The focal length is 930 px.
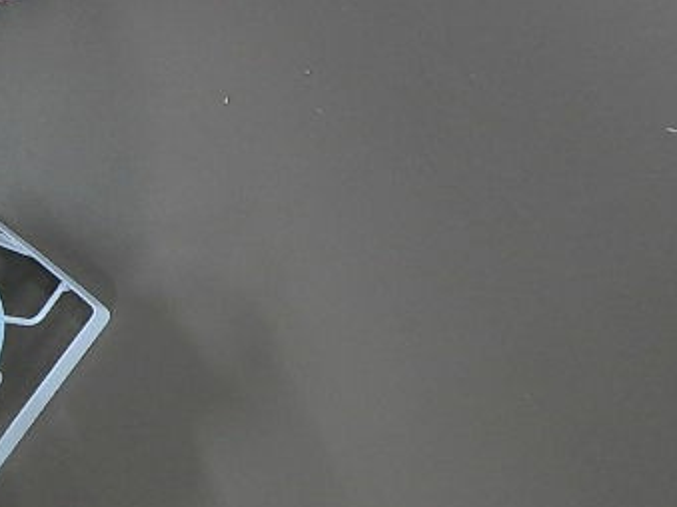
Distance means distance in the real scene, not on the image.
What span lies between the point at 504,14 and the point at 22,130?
0.913ft

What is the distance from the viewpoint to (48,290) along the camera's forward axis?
512mm

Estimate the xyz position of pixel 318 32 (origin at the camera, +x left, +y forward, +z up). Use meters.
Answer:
(0.011, 0.503, 0.119)

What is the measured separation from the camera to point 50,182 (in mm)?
529

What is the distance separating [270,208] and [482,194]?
0.111 metres

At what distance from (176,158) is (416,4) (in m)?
0.152

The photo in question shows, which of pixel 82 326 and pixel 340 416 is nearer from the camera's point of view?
pixel 340 416

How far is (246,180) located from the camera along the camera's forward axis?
1.620 feet

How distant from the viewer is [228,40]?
1.699ft

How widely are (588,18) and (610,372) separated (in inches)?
7.00

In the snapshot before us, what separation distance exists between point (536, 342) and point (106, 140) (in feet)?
0.858

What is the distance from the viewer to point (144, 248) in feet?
1.646

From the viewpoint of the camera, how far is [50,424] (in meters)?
0.493

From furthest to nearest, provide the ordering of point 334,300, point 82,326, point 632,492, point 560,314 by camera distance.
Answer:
1. point 82,326
2. point 334,300
3. point 560,314
4. point 632,492

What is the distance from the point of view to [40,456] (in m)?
0.490

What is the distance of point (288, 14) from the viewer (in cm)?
51.1

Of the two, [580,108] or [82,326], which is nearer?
[580,108]

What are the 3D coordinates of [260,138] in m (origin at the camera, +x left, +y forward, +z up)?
(0.041, 0.497, 0.061)

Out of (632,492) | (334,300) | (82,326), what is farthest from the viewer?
(82,326)

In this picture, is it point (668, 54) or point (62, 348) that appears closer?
point (668, 54)

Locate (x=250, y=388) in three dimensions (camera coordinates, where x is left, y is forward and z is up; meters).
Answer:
(0.043, 0.465, -0.067)

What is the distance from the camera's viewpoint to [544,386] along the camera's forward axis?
16.65 inches

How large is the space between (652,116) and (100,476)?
12.82 inches
